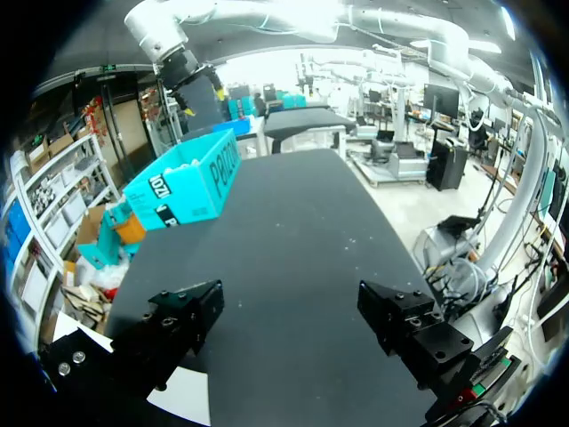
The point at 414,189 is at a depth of 171.9 cm.
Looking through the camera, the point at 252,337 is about 23.4 cm away.
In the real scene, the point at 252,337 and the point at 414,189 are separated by 211.8 cm, point to point.
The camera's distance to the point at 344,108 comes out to 362.1 cm.
